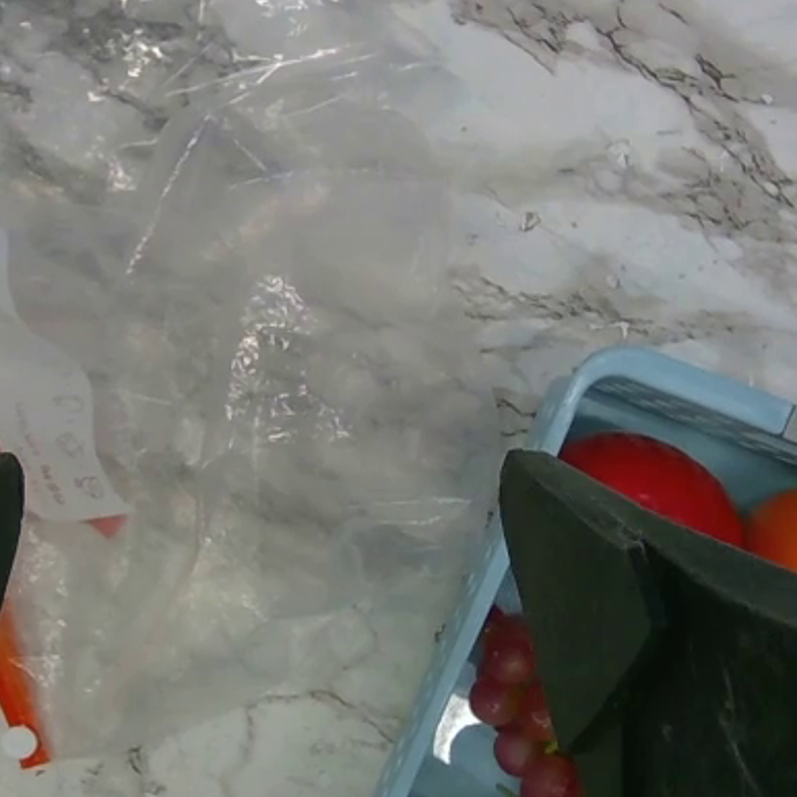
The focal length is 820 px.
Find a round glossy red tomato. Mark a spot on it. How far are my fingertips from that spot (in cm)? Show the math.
Where the fingertips would meet: at (259, 465), depth: about 14.9 cm
Round glossy red tomato: at (645, 469), depth: about 27.1 cm
Ahead = object depth - fingertip depth = 27.1 - 14.9 = 12.2 cm
Right of the fingertips: about 12.3 cm
Down from the fingertips: about 1.7 cm
Straight-line distance = sqrt(ahead^2 + right^2 + down^2) = sqrt(12.2^2 + 12.3^2 + 1.7^2) = 17.4 cm
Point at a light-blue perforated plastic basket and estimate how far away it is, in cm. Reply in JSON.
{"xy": [442, 785], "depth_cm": 34.2}
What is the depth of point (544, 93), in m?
0.333
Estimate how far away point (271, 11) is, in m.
0.346
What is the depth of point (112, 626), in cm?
36.5
